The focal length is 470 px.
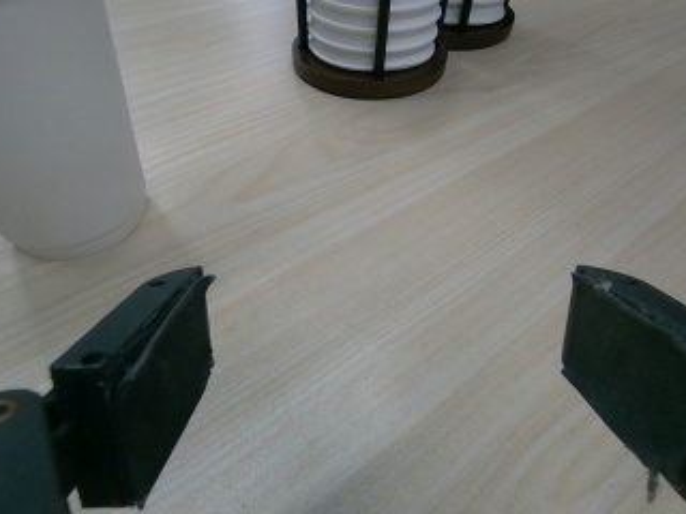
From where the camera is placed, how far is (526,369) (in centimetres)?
16.3

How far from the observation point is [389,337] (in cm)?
17.1

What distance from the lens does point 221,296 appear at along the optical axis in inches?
7.14

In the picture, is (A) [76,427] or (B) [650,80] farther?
(B) [650,80]

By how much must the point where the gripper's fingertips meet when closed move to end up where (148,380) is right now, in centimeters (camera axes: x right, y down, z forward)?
(-4.1, 1.2, -4.2)

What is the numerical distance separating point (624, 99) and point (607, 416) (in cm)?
28.9

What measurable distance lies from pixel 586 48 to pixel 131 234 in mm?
353

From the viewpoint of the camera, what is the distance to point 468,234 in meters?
0.210

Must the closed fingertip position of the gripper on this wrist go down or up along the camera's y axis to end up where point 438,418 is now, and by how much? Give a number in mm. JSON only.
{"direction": "down", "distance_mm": 46}

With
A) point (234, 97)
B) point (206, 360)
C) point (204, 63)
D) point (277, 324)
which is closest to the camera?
point (206, 360)

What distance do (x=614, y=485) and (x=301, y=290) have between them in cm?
12.2

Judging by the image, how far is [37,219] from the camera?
173 millimetres

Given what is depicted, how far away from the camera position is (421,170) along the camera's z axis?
241 mm

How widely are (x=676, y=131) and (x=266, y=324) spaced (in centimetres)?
27.1

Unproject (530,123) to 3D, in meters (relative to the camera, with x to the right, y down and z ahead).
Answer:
(0.113, -0.081, 0.277)

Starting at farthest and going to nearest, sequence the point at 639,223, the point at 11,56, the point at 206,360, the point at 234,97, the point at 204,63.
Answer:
the point at 204,63
the point at 234,97
the point at 639,223
the point at 11,56
the point at 206,360

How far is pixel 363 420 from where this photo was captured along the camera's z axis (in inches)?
5.86

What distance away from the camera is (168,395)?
7.7 cm

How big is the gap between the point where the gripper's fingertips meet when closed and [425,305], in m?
0.073

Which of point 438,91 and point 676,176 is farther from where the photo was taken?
point 438,91

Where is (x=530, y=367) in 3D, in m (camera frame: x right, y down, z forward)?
(0.067, 0.039, 0.164)

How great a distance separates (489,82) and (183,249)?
0.760 ft

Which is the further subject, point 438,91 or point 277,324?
point 438,91

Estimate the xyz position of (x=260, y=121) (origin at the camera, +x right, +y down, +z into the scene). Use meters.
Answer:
(-0.047, -0.078, 0.268)

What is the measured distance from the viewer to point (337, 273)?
191mm

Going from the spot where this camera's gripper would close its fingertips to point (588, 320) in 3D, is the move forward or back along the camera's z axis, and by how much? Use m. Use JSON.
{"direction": "back", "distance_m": 0.024}

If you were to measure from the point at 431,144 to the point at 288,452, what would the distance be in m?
0.182
